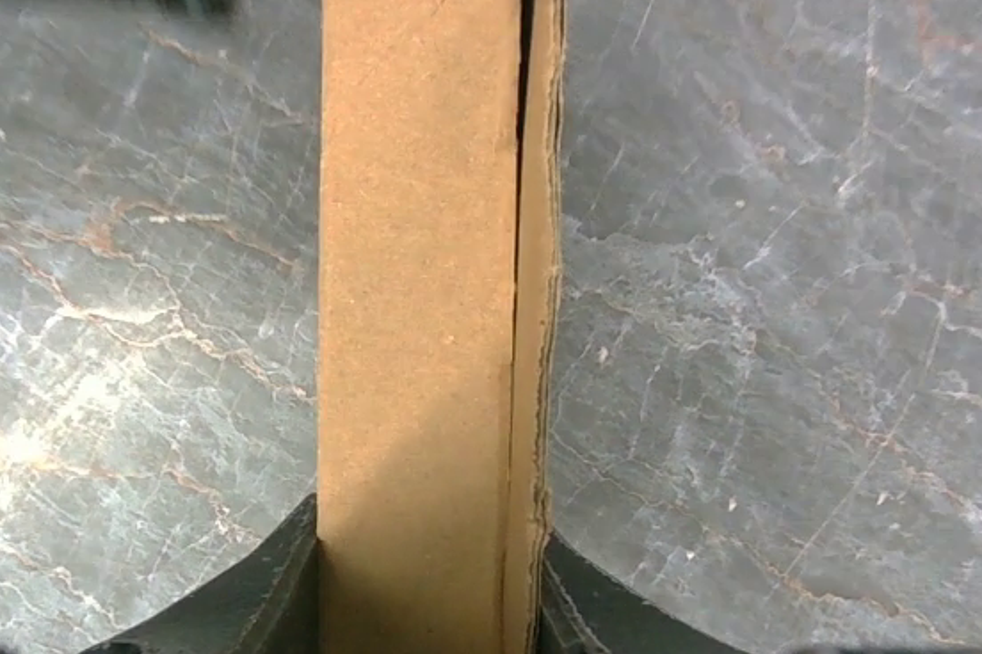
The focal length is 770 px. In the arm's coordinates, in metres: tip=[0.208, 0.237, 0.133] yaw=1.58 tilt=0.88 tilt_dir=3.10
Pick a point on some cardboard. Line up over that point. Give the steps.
Cardboard: at (440, 68)
Spot straight below the gripper: (415, 508)
Offset right in the image ≈ 0.002 m
Offset up in the image ≈ 0.068 m
Image right, in the arm's axes = (cos(yaw), sin(yaw)) = (cos(1.58), sin(1.58)) = (-0.009, 1.000)
Image up, in the arm's axes = (-sin(yaw), cos(yaw)) = (-1.000, -0.009)
Move = offset right × image right + offset up × image up = 0.002 × (-0.009, 1.000) + 0.068 × (-1.000, -0.009) = (-0.068, 0.001) m
Goal = tip + move = (0.208, 0.237) + (-0.068, 0.001) = (0.140, 0.238) m
Distance to move = √((-0.068)² + 0.001²) = 0.068 m
Lined up before the move (within 0.02 m)? 0.068 ≥ 0.02, so no
